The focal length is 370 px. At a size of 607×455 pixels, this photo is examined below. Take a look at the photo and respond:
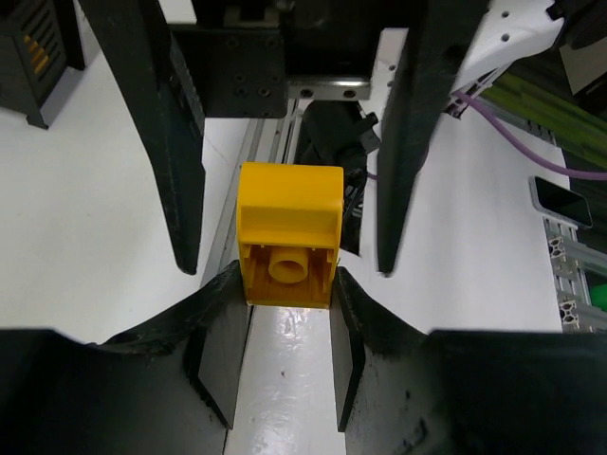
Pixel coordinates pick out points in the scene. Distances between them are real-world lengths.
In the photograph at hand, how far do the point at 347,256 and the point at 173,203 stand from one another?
386 millimetres

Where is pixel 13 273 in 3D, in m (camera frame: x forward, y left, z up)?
(0.357, 0.281, -0.041)

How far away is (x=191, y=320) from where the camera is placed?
8.7 centimetres

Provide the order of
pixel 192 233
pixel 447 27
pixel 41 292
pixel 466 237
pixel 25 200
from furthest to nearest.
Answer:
pixel 466 237 → pixel 25 200 → pixel 41 292 → pixel 192 233 → pixel 447 27

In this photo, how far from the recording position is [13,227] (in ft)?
1.222

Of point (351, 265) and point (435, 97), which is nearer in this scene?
point (435, 97)

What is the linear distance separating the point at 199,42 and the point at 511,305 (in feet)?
1.980

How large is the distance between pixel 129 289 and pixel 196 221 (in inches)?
11.17

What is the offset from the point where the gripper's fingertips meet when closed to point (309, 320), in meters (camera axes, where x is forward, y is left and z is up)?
(0.298, -0.013, -0.091)

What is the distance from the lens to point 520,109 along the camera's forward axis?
246.7cm

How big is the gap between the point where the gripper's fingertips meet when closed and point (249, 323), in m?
0.292

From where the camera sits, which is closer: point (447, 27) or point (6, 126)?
point (447, 27)

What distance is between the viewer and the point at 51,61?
1.344ft

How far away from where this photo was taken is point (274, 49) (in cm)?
14.3

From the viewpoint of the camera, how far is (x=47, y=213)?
389 millimetres

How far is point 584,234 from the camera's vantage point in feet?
2.438

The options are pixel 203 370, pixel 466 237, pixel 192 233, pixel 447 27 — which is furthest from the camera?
pixel 466 237

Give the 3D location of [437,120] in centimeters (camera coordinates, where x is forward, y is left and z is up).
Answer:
(12.2, -4.4, 3.6)

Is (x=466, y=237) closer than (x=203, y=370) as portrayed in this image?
No

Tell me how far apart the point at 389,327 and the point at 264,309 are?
36.2cm

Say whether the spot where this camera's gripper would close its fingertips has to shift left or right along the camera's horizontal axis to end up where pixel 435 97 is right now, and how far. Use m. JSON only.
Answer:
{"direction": "right", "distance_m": 0.048}

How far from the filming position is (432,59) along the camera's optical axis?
0.369 feet

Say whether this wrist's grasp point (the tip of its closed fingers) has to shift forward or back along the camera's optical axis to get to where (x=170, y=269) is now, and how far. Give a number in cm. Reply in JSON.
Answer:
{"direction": "forward", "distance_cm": 26.4}

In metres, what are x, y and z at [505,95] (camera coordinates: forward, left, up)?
(2.465, -1.346, 0.906)

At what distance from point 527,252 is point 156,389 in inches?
28.24

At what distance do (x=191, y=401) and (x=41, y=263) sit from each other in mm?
382

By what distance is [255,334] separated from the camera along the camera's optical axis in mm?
418
